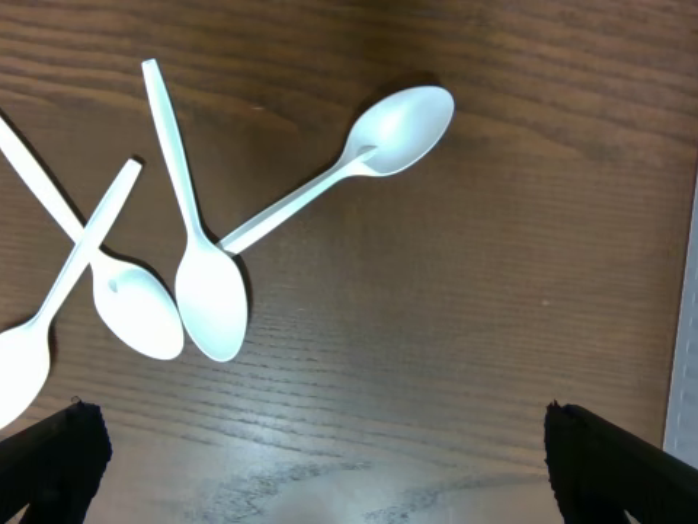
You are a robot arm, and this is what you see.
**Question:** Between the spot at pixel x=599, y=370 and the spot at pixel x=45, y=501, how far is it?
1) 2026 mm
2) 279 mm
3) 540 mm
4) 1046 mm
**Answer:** 2)

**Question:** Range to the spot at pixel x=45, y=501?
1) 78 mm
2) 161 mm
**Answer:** 1)

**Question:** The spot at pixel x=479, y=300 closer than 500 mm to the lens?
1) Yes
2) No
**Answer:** 1)

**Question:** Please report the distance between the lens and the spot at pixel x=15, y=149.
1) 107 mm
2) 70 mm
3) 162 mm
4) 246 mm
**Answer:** 4)

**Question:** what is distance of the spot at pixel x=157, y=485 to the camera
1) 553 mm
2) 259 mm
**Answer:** 2)

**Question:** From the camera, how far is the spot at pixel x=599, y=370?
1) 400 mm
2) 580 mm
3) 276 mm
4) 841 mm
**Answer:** 3)

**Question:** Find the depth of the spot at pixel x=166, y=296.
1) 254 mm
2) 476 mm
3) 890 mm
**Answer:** 1)

